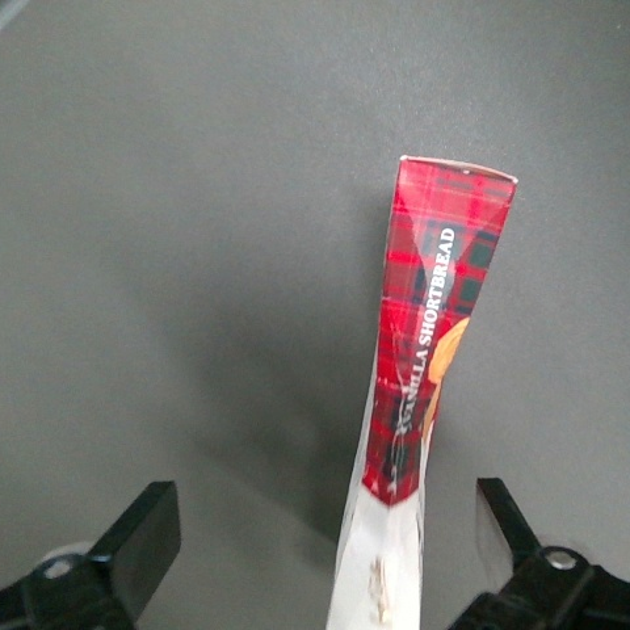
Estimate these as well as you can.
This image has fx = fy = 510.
Input: What's the remaining forward stroke to the red cookie box at pixel (436,316)?
(A) 9 centimeters
(B) 2 centimeters
(C) 4 centimeters
(D) 6 centimeters
Output: B
Input: Whether the red cookie box at pixel (436,316) is to the gripper's right.
(A) Yes
(B) No
Output: A
